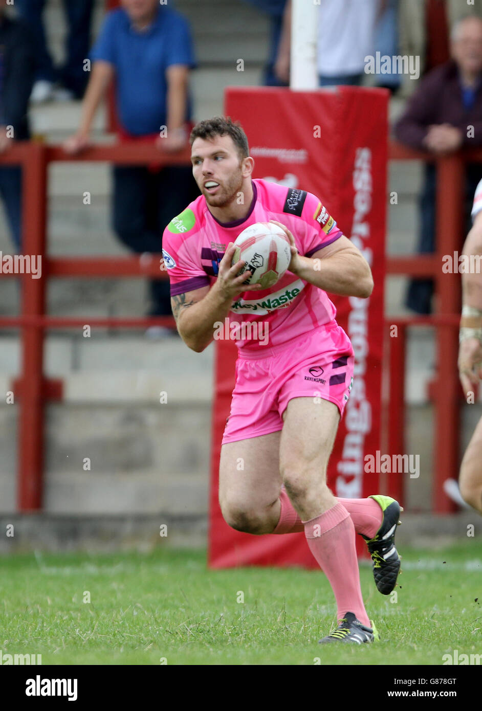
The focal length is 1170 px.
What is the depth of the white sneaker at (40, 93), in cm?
1366.4
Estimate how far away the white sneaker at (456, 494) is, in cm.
1018.8
